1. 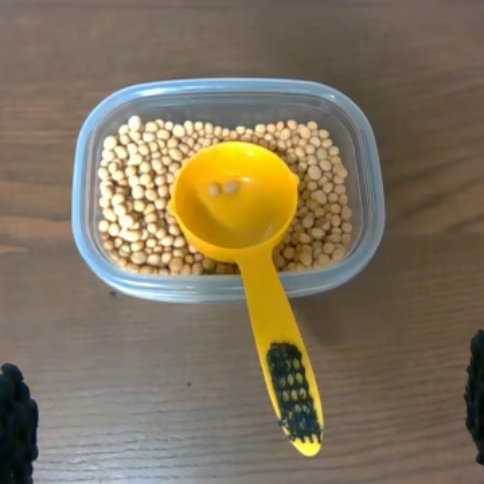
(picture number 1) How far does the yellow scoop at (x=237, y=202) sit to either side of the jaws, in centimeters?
0.1 cm to the right

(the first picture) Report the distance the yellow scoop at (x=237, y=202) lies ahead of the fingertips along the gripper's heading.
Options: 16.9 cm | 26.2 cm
16.9 cm

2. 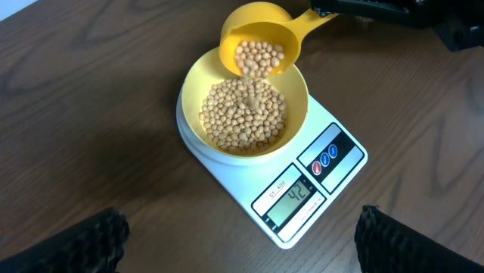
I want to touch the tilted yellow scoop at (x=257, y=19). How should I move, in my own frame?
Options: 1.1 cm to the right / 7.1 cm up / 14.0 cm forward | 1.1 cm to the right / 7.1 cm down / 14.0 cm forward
1.1 cm to the right / 7.1 cm up / 14.0 cm forward

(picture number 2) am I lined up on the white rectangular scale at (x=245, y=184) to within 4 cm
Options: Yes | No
No

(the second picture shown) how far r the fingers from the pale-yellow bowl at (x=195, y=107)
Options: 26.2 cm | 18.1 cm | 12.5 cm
18.1 cm

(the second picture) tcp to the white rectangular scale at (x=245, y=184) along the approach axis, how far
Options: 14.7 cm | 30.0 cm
14.7 cm

